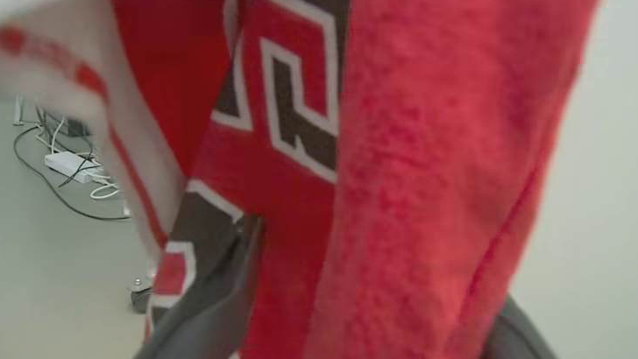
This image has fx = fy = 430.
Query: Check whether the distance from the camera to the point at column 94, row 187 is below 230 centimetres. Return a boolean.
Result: true
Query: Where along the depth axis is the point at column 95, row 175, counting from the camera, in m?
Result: 1.487 metres
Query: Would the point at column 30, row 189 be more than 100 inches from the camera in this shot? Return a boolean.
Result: false
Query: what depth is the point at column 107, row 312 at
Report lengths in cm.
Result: 89.1 centimetres
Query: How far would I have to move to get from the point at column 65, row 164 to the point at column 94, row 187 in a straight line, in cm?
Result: 21.4 centimetres
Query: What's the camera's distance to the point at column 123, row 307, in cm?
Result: 91.4 centimetres
